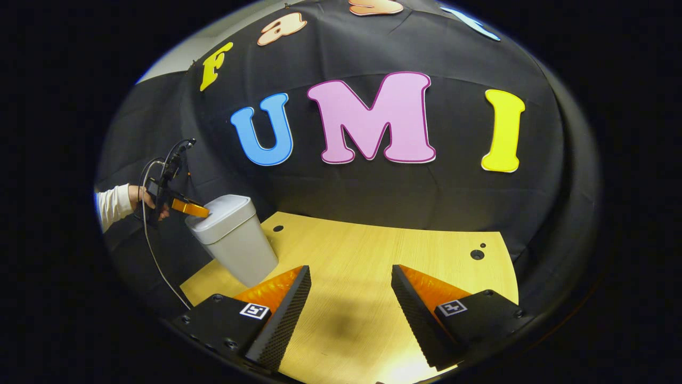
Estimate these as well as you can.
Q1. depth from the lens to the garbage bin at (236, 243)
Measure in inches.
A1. Depth: 16.4in.

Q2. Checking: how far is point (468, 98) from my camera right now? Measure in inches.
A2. Estimated at 11.9in.

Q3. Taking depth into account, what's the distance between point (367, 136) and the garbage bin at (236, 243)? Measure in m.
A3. I'd say 0.534m.

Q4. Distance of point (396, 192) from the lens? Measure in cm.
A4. Roughly 56.7cm.

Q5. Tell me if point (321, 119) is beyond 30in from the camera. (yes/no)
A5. No

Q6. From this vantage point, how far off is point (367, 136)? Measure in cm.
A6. About 48.4cm.

